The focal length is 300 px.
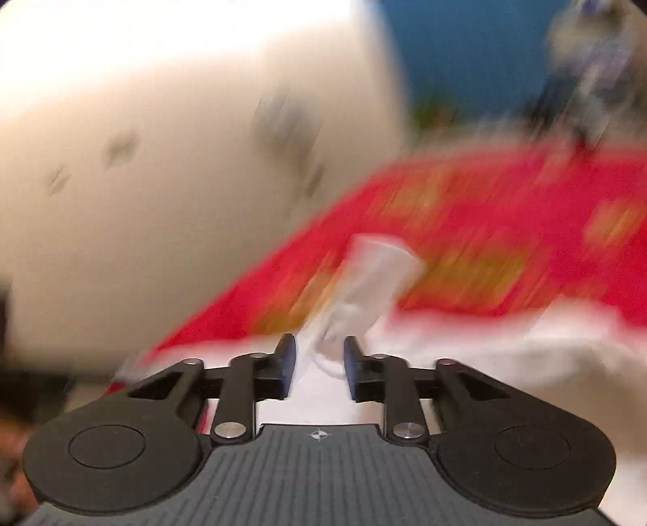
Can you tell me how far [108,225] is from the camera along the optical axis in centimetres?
113.0

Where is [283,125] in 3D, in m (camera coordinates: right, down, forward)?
(-0.235, -0.921, 1.760)

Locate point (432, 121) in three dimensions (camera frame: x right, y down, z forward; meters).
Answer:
(0.817, -1.092, 1.911)

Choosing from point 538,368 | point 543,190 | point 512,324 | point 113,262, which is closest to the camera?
point 538,368

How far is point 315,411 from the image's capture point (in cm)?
30.0

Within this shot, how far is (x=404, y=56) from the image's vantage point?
1.969 meters

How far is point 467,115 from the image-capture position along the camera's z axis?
6.007 ft

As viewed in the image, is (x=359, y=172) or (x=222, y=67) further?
(x=359, y=172)

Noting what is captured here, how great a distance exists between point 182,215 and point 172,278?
33.6cm

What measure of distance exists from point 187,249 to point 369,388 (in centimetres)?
158.7

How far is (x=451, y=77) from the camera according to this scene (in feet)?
6.206

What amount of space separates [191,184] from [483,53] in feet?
7.572

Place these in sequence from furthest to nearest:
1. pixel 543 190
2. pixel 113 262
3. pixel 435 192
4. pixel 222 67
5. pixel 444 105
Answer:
pixel 444 105 > pixel 222 67 > pixel 113 262 > pixel 435 192 > pixel 543 190

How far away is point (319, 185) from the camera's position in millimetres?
2114

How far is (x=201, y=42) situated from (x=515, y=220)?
199.2 cm

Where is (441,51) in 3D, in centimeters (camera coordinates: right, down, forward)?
(96.5, -175.3, 180.4)

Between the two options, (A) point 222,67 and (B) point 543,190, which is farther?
(A) point 222,67

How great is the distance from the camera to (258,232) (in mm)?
1909

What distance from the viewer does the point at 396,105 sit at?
1.825m

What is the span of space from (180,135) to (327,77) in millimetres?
1078

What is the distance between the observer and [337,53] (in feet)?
5.497

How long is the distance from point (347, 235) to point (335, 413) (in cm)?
56.8

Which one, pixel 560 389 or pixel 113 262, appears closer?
pixel 560 389
